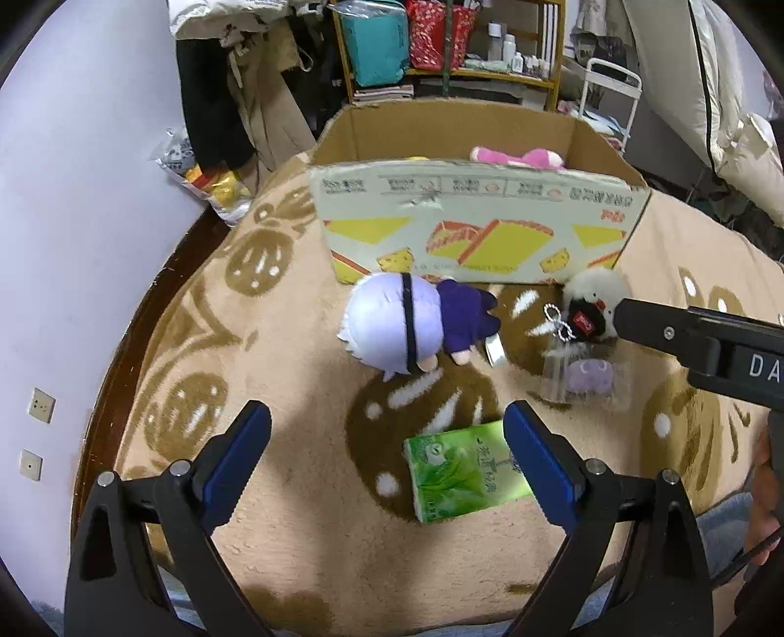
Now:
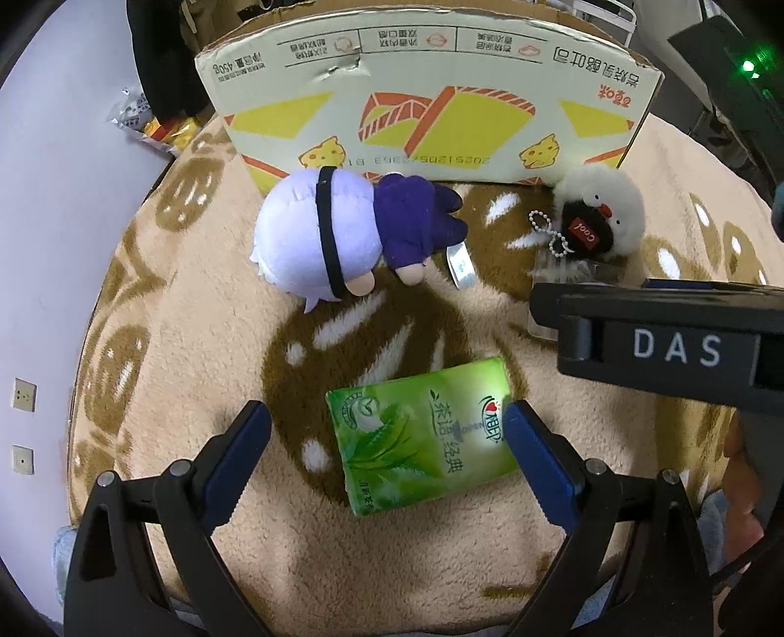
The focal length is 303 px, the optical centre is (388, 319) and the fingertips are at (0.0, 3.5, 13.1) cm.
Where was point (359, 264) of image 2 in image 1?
[428, 350]
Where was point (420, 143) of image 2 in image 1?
[469, 256]
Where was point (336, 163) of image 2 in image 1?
[405, 266]
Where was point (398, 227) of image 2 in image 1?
[455, 324]
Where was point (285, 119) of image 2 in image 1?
[372, 230]
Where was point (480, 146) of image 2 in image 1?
[512, 258]
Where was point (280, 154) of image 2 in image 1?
[362, 254]
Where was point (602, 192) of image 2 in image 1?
[598, 290]
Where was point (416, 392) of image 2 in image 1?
[467, 439]
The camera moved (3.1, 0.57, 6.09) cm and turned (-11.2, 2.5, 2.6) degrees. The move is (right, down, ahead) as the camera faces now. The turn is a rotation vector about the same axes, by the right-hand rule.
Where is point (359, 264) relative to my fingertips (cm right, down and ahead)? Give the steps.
In image 1: (428, 350)
Lens distortion: small
Without the rotation = (428, 350) rotated by (11.2, -2.5, -2.6) degrees = (415, 289)
Shift in x = 415 − 359 = 56 px
Pixels from centre = 415 − 388 = 27 px
Depth = (focal length × move right − pixels from centre × move ahead) ÷ shift = (303 × 3.1 − 27 × 6.09) ÷ 56 = (939.3 − 164.43) ÷ 56 = 774.87 ÷ 56 = 13.8 cm
Right of the camera = (x − centre x) × depth ÷ focal length = (359 − 388) × 13.8 ÷ 303 = -1.3 cm
Down from the camera = (y − centre y) × depth ÷ focal length = (264 − 319) × 13.8 ÷ 303 = -2.5 cm
Offset = (right, down, depth) − fingertips = (-1.3, -2.5, 13.8) − (0.0, 3.5, 13.1) = (-1.3, -6.0, 0.7) cm
Is that point where the fingertips would close? no
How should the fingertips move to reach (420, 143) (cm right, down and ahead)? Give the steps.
In image 1: (469, 256)
Lens distortion: too large to triangulate
Depth ≈ 14.5 cm
Right of the camera ≈ 1.8 cm
Down from the camera ≈ -9.6 cm
Offset = (right, down, depth) − fingertips = (1.8, -9.6, 14.5) − (0.0, 3.5, 13.1) = (1.8, -13.1, 1.4) cm
Is that point where the fingertips would close? no
